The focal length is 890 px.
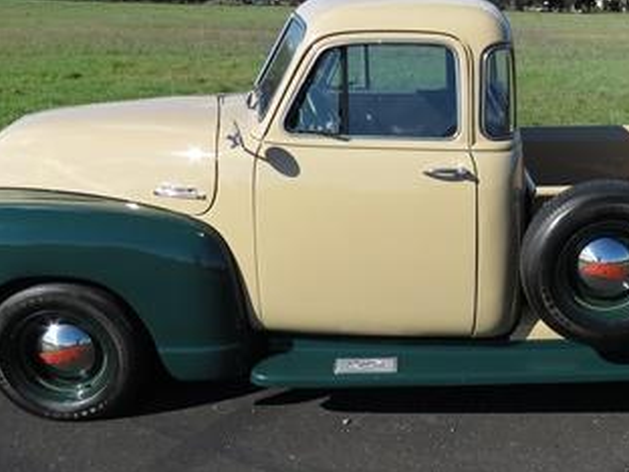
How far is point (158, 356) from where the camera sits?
13.6 feet

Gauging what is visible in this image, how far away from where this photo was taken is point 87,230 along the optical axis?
3.93 metres

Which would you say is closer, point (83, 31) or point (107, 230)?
point (107, 230)

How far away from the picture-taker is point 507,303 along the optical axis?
3.87 metres

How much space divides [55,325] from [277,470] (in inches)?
47.3

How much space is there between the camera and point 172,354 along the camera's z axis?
4001 millimetres

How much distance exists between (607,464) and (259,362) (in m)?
1.58

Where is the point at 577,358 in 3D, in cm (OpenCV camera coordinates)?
(117, 54, 386)

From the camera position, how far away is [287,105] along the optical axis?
3.86 m

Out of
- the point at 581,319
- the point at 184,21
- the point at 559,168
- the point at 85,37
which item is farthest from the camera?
the point at 184,21

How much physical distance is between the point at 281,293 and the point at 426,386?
78cm

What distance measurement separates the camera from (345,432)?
157 inches

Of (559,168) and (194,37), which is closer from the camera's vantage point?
(559,168)

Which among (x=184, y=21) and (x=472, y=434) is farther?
(x=184, y=21)

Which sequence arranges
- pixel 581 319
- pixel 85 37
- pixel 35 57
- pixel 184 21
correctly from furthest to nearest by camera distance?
pixel 184 21
pixel 85 37
pixel 35 57
pixel 581 319

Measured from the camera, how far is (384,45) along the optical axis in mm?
3873

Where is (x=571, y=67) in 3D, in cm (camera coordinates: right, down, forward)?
(630, -415, 2129)

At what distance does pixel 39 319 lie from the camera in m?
4.14

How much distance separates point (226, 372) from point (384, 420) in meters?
0.74

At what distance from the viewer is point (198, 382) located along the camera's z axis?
14.6ft

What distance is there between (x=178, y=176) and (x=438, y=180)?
1147mm

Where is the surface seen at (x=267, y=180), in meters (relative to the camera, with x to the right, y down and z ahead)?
(-0.19, -0.24, 3.87)

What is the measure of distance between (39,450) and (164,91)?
1202 centimetres
